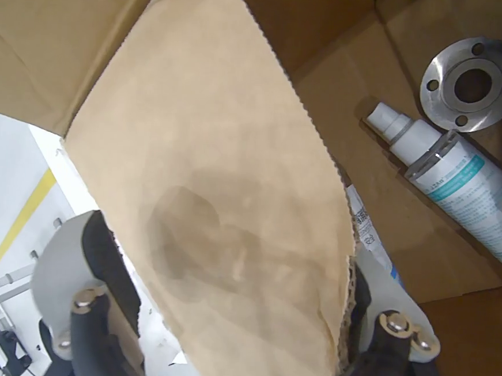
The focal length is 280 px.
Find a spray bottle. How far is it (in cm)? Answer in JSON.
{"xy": [444, 165], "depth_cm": 16.4}
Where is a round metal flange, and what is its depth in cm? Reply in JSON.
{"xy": [472, 83], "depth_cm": 16.2}
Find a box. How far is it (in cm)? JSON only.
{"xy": [17, 17], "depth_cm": 9.4}
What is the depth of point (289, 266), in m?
0.101
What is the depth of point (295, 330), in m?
0.108
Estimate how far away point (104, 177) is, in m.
0.144
